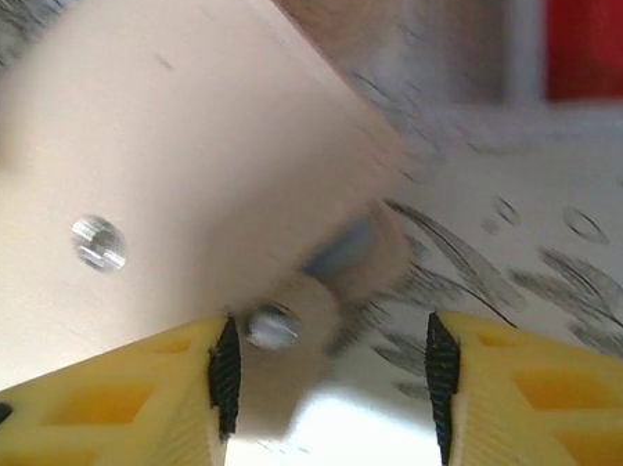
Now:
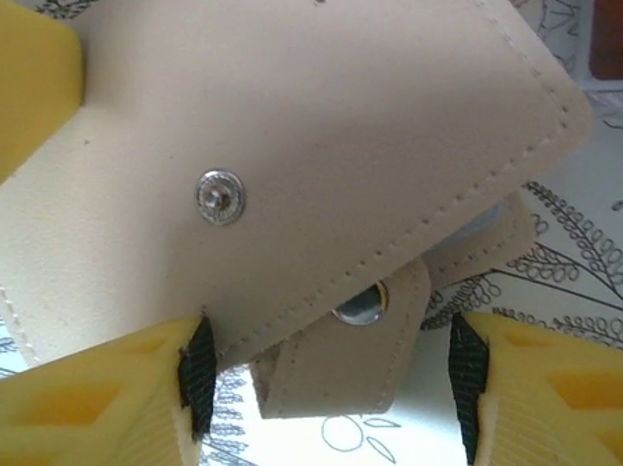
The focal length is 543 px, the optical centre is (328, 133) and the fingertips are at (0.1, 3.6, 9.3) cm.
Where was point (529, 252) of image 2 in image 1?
[409, 274]
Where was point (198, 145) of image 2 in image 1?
[80, 200]
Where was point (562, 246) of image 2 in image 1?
[441, 268]
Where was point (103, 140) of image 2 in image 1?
[4, 201]
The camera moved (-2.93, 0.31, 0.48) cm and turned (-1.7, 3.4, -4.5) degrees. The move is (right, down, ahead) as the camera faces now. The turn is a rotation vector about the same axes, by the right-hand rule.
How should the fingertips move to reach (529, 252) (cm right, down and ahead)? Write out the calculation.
In image 1: (409, 274)
Lens distortion: small
With the camera's turn undone = (409, 274) rotated by (1.7, -3.4, 4.5) degrees = (365, 261)
Shift in x = 365 − 529 = -164 px
Pixels from centre = 365 − 328 = 37 px
Depth = (focal length × move right − pixels from centre × move ahead) ÷ shift = (543 × (-2.93) − 37 × 0.48) ÷ (-164) = (-1590.99 − 17.76) ÷ (-164) = -1608.75 ÷ (-164) = 9.8 cm
Right of the camera = (x − centre x) × depth ÷ focal length = (529 − 328) × 9.8 ÷ 543 = 3.6 cm
Down from the camera = (y − centre y) × depth ÷ focal length = (252 − 133) × 9.8 ÷ 543 = 2.1 cm
Offset = (right, down, depth) − fingertips = (3.6, 2.1, 9.8) − (0.1, 3.6, 9.3) = (3.5, -1.5, 0.5) cm
Would the fingertips close on that exact spot? maybe
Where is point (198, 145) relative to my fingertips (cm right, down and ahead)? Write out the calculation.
In image 1: (80, 200)
Lens distortion: small
With the camera's turn undone = (80, 200) rotated by (1.7, -3.4, 4.5) degrees = (37, 164)
Shift in x = 37 − 198 = -161 px
Pixels from centre = 37 − 328 = -291 px
Depth = (focal length × move right − pixels from centre × move ahead) ÷ shift = (543 × (-2.93) − (-291) × 0.48) ÷ (-161) = (-1590.99 − (-139.68)) ÷ (-161) = -1451.31 ÷ (-161) = 9.0 cm
Right of the camera = (x − centre x) × depth ÷ focal length = (198 − 328) × 9.0 ÷ 543 = -2.2 cm
Down from the camera = (y − centre y) × depth ÷ focal length = (145 − 133) × 9.0 ÷ 543 = 0.2 cm
Offset = (right, down, depth) − fingertips = (-2.2, 0.2, 9.0) − (0.1, 3.6, 9.3) = (-2.3, -3.4, -0.3) cm
Would the fingertips close on that exact spot? no
